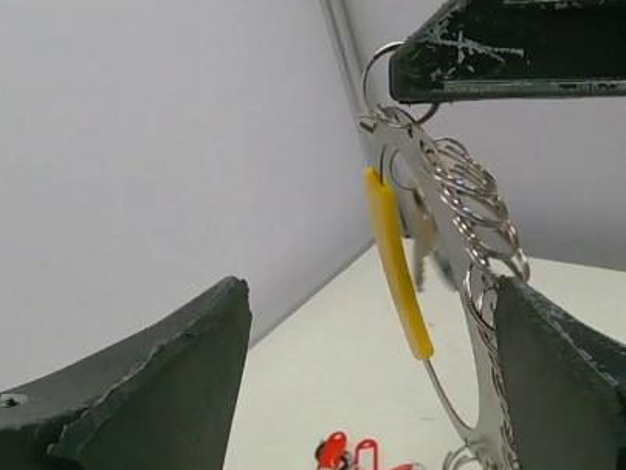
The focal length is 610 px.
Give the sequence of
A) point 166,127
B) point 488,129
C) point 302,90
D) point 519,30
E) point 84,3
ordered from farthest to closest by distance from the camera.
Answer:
point 302,90 → point 488,129 → point 166,127 → point 84,3 → point 519,30

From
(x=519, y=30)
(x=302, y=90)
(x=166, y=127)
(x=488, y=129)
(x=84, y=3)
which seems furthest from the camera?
(x=302, y=90)

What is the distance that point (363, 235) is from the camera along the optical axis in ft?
3.186

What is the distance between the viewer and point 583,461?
0.272 feet

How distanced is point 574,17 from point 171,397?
135 millimetres

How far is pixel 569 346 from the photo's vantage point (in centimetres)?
9.4

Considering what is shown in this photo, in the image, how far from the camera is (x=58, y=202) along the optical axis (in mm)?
655

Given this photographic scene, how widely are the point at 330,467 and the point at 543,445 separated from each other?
1.668 feet

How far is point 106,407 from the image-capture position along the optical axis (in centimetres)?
7.5

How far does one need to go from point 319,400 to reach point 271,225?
26.8 cm

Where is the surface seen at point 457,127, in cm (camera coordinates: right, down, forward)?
(20.3, -15.0, 83.1)

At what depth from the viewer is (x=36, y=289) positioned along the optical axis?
2.132 ft

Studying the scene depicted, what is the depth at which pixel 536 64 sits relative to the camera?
15.6 centimetres

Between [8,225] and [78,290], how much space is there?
9.9cm

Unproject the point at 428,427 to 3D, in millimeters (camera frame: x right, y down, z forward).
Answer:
(113, 187, 588)

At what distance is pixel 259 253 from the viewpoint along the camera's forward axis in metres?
0.839

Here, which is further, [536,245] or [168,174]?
[536,245]

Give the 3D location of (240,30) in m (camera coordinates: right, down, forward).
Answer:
(-0.091, -0.261, 0.778)

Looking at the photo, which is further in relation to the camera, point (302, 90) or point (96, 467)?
point (302, 90)

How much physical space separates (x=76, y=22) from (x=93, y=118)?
0.099 meters

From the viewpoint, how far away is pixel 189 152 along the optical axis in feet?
2.459

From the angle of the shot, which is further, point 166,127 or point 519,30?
point 166,127

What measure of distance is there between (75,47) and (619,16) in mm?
608
